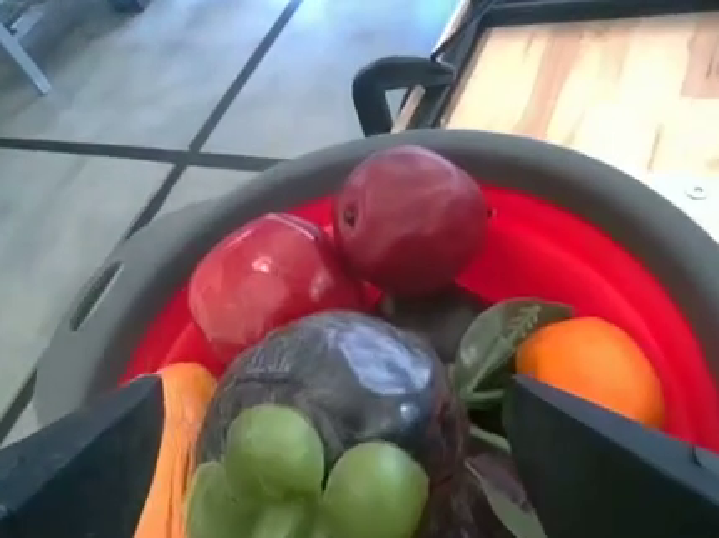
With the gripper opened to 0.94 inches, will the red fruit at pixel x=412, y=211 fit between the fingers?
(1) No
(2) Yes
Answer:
1
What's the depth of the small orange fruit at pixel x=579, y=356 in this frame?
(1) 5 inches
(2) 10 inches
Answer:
1
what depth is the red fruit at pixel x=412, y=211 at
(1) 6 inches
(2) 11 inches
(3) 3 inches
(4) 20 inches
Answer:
1
